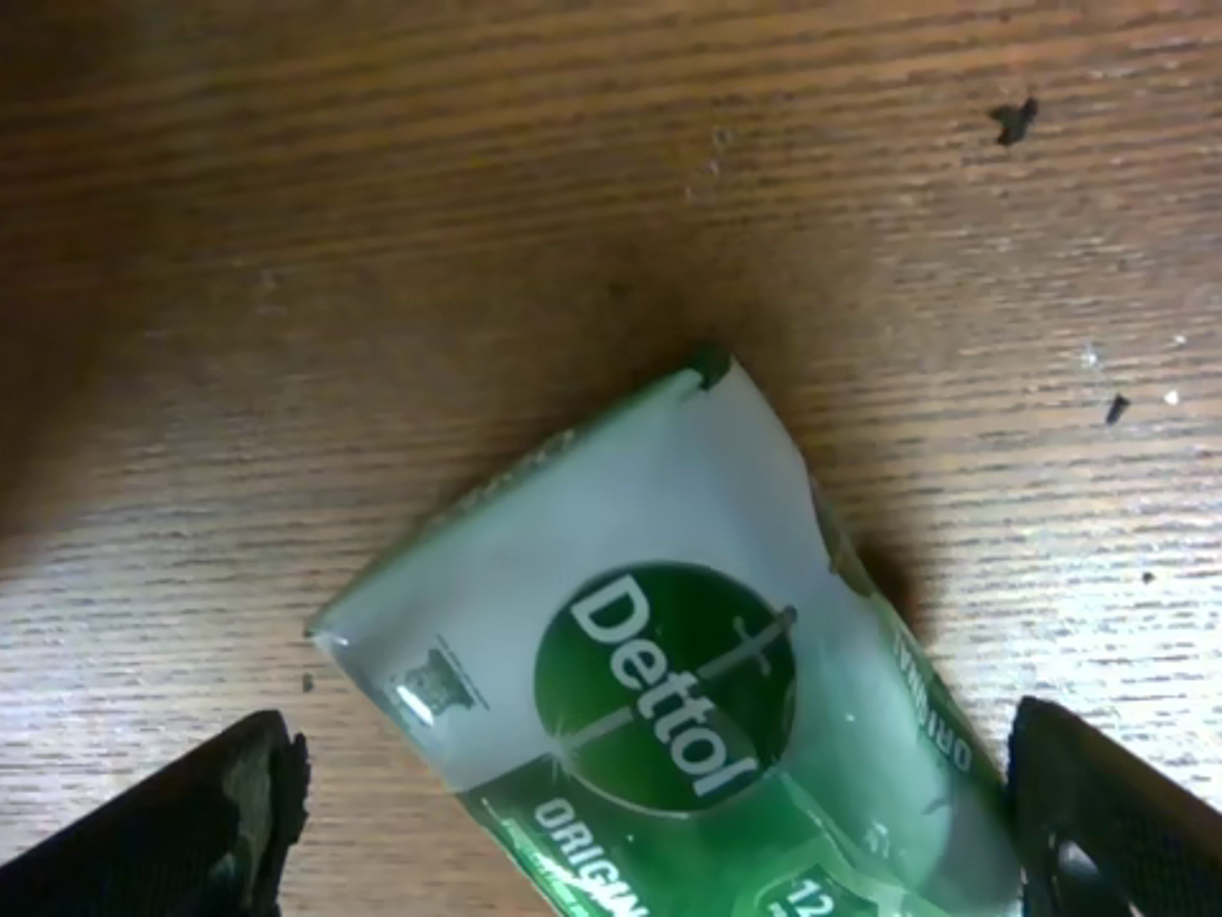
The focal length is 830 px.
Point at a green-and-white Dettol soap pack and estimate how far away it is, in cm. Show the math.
Location: (625, 640)
Endpoints: (504, 846), (889, 607)
Span in pixels = √((889 - 504)² + (846 - 607)²) = 453 px
True span ≈ 4.9 cm
Depth = focal length · true span / span in pixels = 830 · 4.9 / 453 = 9.0 cm
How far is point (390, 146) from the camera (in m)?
0.10
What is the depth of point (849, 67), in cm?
9.3
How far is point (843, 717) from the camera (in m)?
0.08
